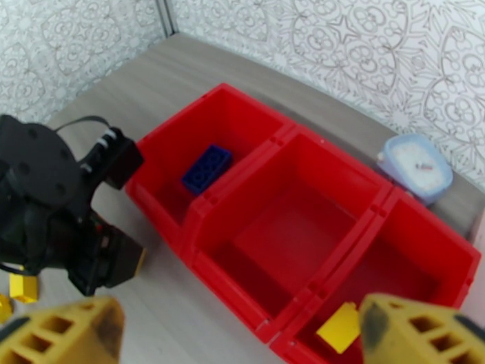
If you cut the picture in two and binned the half without the yellow lego @ (23, 286), which half, right or left, did you bin?
Answer:
Right
Sweeping your gaze from the left side of the picture, which of the yellow lego @ (23, 286) or the blue brick @ (215, 161) would you notice earlier?
Answer:
The yellow lego
